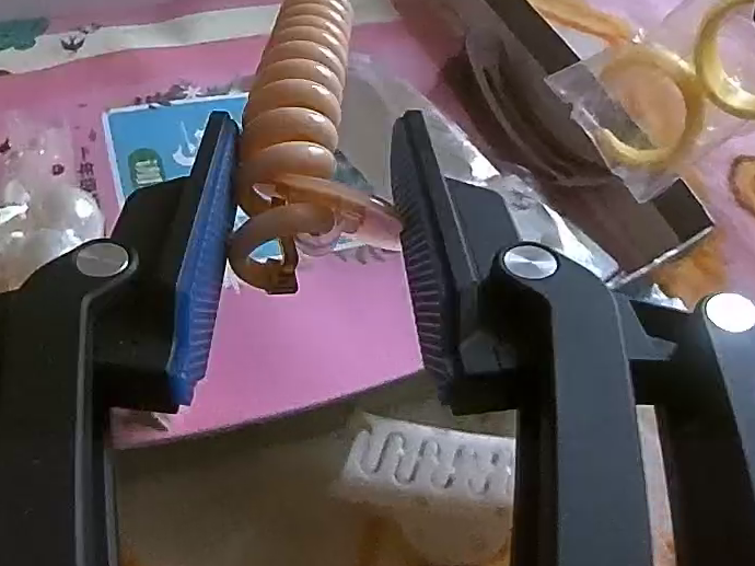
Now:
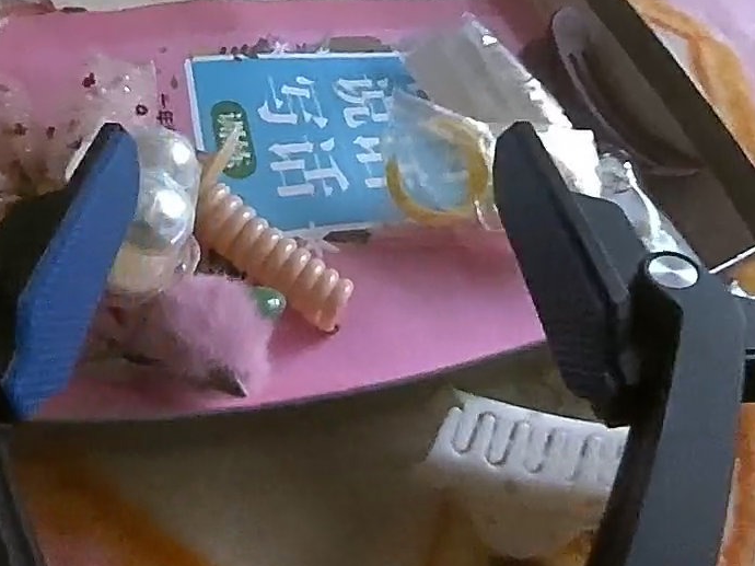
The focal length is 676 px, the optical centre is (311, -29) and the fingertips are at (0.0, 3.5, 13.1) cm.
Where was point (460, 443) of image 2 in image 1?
[368, 464]
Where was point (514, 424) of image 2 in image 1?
[421, 442]
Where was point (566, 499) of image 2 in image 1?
[477, 510]
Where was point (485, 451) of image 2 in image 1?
[393, 470]
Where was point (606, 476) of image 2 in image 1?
[510, 484]
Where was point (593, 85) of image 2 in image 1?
[507, 99]
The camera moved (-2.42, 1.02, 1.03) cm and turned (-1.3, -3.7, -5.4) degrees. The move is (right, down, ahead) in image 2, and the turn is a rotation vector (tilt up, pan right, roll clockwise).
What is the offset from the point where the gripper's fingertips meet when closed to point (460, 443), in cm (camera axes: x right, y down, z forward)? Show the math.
Match in image 1: (368, 464)
Lens distortion: too large to triangulate
Estimated depth ~ 13.4 cm
Right of the camera ~ 3.7 cm
Down from the camera ~ 11.7 cm
From the fingertips = (right, down, depth) - fingertips = (3.7, 11.7, 13.4) - (0.0, 3.5, 13.1) = (3.7, 8.2, 0.3) cm
Is that point where the fingertips would close? no
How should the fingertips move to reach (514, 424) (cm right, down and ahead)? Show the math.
Match in image 1: (421, 442)
Lens distortion: too large to triangulate
Estimated depth ~ 13.8 cm
Right of the camera ~ 5.2 cm
Down from the camera ~ 11.5 cm
From the fingertips = (right, down, depth) - fingertips = (5.2, 11.5, 13.8) - (0.0, 3.5, 13.1) = (5.2, 8.0, 0.7) cm
Is that point where the fingertips would close? no
